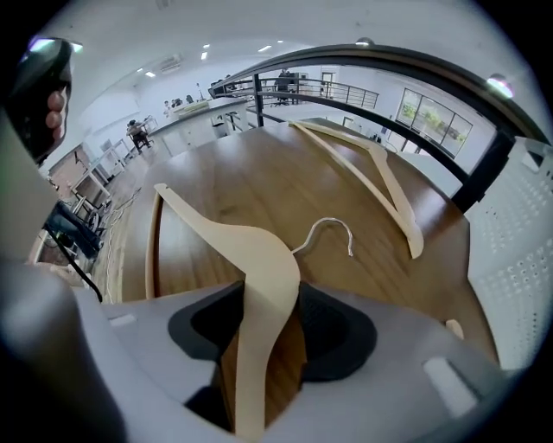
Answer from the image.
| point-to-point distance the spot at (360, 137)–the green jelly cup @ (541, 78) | not in frame |
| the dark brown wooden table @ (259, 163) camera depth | 23.8 centimetres |
